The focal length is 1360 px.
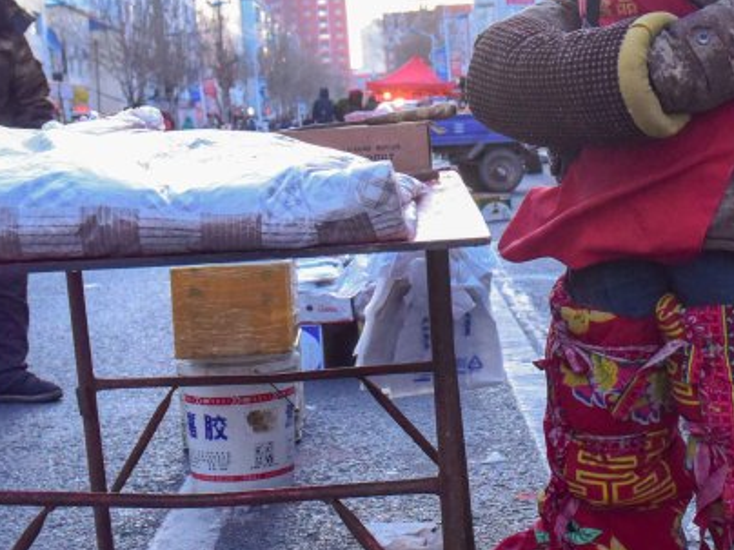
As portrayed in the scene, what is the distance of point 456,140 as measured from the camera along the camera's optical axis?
61.7 feet

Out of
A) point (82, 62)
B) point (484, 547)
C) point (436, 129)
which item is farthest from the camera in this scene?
point (82, 62)

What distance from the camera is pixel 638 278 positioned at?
234cm

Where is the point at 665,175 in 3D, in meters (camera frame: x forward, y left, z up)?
(2.24, -0.50, 0.17)

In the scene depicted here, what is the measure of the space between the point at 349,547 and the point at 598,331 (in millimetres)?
1437

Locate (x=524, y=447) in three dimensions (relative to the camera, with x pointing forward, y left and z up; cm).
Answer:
(443, -51, -56)

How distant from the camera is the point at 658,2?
2.28 metres

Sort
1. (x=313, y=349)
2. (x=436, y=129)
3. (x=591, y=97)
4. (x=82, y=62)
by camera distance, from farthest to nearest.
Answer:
1. (x=82, y=62)
2. (x=436, y=129)
3. (x=313, y=349)
4. (x=591, y=97)

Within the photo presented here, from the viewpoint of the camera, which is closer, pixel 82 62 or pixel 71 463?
pixel 71 463

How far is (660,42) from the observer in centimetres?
204

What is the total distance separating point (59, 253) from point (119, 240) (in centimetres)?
10

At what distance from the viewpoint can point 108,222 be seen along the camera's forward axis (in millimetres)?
2151

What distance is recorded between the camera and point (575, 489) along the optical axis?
2.45 metres

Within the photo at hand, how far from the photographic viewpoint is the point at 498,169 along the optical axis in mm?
18715

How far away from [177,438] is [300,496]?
2689 mm

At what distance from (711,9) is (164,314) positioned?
6106 millimetres

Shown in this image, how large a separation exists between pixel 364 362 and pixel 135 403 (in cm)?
208

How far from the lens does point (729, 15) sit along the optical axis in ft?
6.65

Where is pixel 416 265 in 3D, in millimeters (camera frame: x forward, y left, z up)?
(3682, -137, 25)

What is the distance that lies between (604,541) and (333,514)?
1.57 m

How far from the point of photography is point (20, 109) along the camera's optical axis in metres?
5.29

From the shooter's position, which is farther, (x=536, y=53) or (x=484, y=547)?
(x=484, y=547)

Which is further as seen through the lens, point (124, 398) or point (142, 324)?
point (142, 324)
